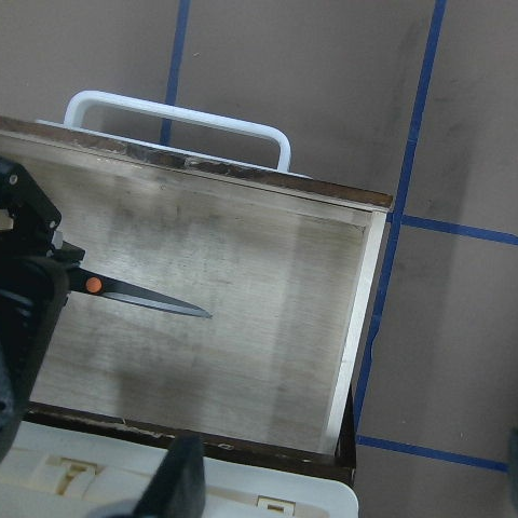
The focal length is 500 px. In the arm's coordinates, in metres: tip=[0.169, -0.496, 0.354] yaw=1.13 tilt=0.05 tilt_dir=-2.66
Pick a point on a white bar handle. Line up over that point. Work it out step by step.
White bar handle: at (83, 99)
Spot straight below the gripper: (345, 318)
Gap right in the image ≈ -0.186 m
Gap up in the image ≈ 0.162 m
Image right, in the arm's axes = (cos(yaw), sin(yaw)) = (cos(1.13), sin(1.13)) = (0.427, 0.904)
Image up, in the arm's axes = (-sin(yaw), cos(yaw)) = (-0.904, 0.427)
Move = gap right × image right + gap up × image up = -0.186 × (0.427, 0.904) + 0.162 × (-0.904, 0.427) = (-0.226, -0.099) m
Goal = tip + move = (0.169, -0.496) + (-0.226, -0.099) = (-0.057, -0.595) m
Distance to move = √((-0.226)² + (-0.099)²) = 0.247 m
Already lined up (within 0.02 m)? 0.247 ≥ 0.02, so no
